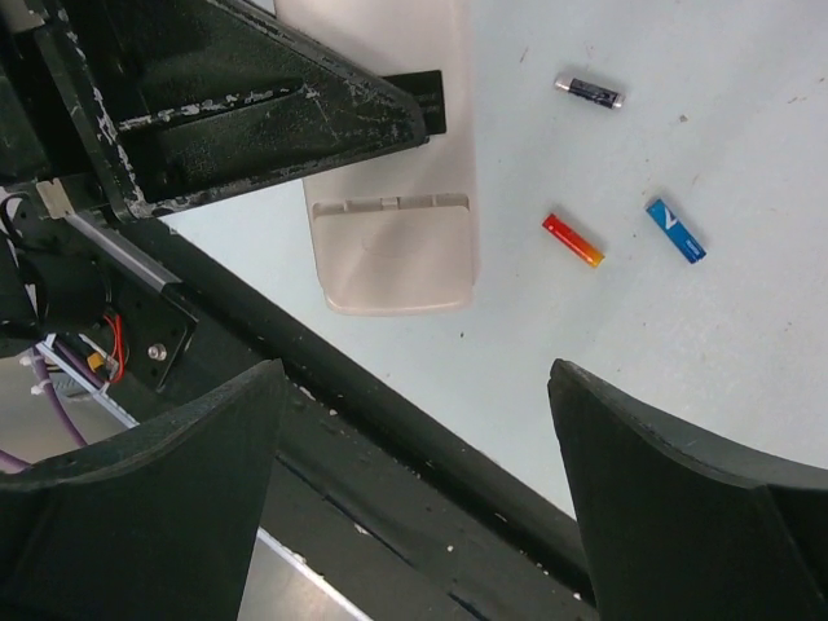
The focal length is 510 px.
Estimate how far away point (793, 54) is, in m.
0.281
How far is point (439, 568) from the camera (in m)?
0.368
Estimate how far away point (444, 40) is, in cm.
13.9
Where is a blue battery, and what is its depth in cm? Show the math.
Pixel: (660, 212)
Opposite edges: (652, 203), (700, 259)
Apparent span = √((700 − 652)² + (259 − 203)²) = 74 px
True span ≈ 4.3 cm
Distance = focal length × true span / apparent span = 510 × 4.3 / 74 = 29.6 cm
